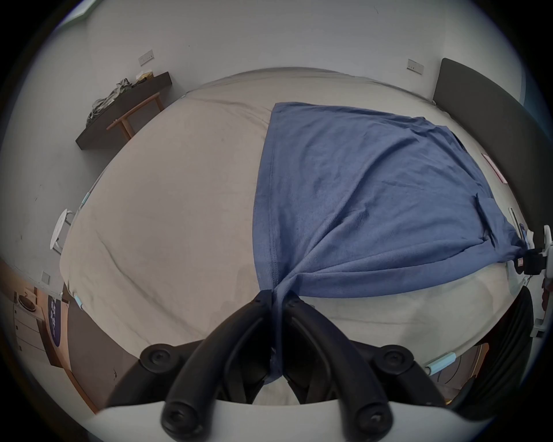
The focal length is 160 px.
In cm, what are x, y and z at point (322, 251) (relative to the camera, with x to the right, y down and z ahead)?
(4.4, 2.9, 15.5)

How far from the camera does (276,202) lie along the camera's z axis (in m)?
0.200

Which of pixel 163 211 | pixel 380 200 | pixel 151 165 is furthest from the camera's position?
pixel 151 165

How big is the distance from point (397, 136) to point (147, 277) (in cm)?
55.3

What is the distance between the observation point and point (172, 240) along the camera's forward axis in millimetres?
191

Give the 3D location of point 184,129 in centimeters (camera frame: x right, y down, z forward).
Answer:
(-27.3, -27.2, 38.3)

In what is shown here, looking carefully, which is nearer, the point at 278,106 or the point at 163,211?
the point at 163,211

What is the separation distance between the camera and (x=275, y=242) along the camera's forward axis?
0.167m

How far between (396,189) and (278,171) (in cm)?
18.4

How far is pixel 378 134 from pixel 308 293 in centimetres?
36.3

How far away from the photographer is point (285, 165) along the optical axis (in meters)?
0.242

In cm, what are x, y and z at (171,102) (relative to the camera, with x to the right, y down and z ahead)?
(-96.2, -109.9, 102.6)

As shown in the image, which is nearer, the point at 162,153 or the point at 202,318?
the point at 202,318

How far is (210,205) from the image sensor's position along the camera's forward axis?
21.5 centimetres

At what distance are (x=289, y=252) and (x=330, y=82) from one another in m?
0.868

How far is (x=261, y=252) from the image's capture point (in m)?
0.163

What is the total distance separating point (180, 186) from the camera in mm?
245

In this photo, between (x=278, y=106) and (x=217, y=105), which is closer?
(x=278, y=106)

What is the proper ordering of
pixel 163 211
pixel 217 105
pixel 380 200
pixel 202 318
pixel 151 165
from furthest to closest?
pixel 217 105, pixel 151 165, pixel 163 211, pixel 380 200, pixel 202 318

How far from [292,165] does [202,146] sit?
208mm

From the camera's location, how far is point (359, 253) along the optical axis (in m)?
0.154

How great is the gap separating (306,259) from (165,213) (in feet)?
0.713

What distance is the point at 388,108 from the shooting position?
1.312 ft
